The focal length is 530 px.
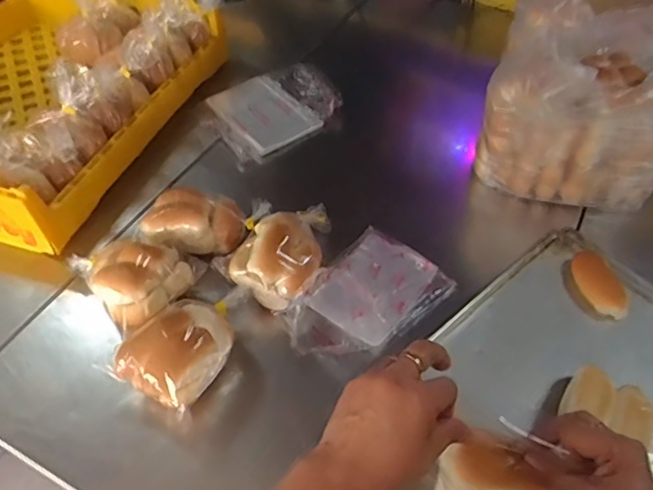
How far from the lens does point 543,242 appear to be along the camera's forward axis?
770 mm

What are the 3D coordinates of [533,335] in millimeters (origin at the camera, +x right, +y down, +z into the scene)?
(265, 116, 668)

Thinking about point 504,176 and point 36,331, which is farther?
point 504,176

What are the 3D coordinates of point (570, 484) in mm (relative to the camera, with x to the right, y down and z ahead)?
(189, 185, 403)

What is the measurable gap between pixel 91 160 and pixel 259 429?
46.9cm

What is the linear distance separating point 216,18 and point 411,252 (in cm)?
61.4

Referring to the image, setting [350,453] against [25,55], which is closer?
[350,453]

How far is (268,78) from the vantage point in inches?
40.36

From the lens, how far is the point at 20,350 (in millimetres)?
689

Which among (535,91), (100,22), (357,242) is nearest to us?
(535,91)

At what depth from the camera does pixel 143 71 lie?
0.929m

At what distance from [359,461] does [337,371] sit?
0.309 metres

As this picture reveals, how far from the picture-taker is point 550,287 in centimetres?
71.8

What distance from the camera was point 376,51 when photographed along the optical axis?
1.308 m

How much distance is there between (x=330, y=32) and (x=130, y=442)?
1102 mm

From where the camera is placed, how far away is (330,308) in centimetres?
69.6

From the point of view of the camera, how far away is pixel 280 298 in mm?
689

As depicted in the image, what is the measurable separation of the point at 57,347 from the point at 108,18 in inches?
26.04

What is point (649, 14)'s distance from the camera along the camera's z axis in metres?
0.762

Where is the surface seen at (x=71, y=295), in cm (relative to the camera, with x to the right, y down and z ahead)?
(-34.0, 6.7, 73.6)

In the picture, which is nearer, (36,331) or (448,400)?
(448,400)

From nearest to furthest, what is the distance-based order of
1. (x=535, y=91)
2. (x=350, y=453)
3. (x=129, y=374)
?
(x=350, y=453)
(x=129, y=374)
(x=535, y=91)

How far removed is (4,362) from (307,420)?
380 millimetres
